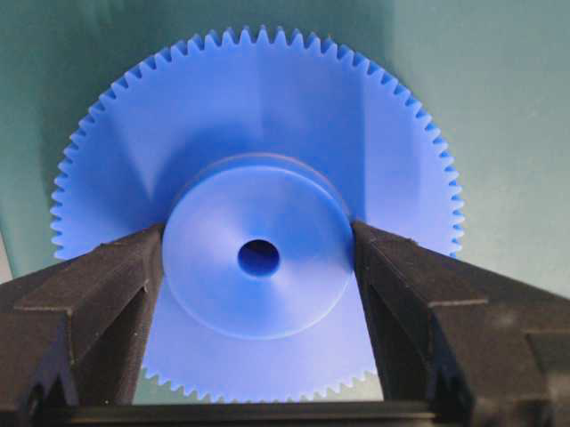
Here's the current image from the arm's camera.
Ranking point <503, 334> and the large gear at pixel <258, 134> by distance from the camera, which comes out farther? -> the large gear at pixel <258, 134>
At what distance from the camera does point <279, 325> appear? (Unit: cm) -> 17.4 cm
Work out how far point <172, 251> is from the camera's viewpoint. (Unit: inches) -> 6.5 in
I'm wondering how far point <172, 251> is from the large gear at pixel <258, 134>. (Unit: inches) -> 1.7 in
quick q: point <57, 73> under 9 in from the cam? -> yes
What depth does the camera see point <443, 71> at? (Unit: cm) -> 17.5 cm
